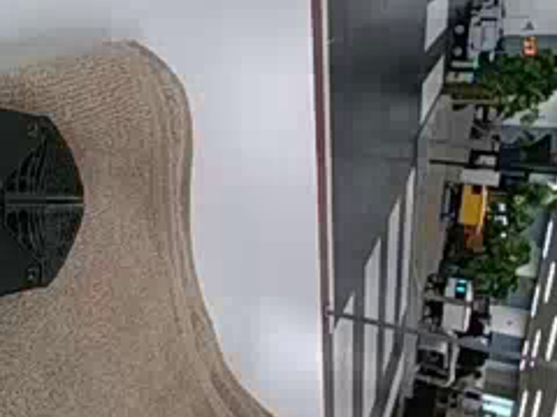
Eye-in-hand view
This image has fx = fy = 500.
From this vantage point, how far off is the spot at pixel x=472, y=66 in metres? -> 8.63 meters
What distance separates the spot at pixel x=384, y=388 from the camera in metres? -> 6.21 meters
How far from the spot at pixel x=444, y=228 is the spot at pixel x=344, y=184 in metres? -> 6.36 meters
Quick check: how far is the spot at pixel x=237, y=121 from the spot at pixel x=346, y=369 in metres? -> 4.38 meters
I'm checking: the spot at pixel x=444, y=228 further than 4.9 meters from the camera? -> yes
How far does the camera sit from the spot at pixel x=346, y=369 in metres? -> 4.43 meters
